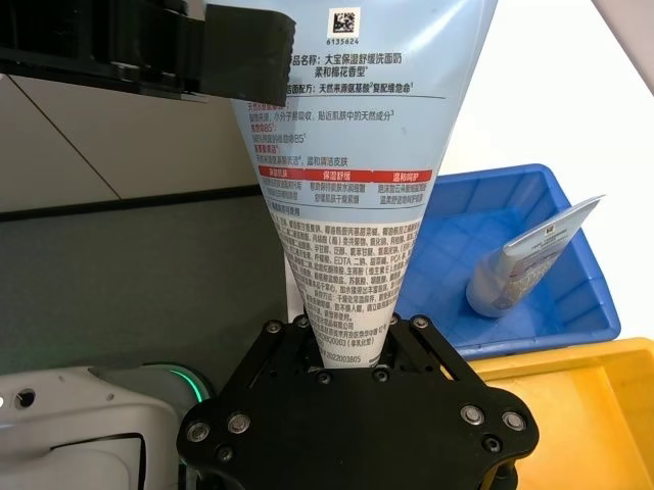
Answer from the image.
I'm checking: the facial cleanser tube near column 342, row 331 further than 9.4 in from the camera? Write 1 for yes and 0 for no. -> 0
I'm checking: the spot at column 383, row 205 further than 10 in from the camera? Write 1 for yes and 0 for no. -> 0
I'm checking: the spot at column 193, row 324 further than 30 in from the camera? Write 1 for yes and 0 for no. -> 1
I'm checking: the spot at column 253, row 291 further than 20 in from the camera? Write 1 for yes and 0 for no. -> 1
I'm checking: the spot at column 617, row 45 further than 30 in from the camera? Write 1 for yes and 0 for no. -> 0
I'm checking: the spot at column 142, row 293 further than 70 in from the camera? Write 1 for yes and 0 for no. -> 0
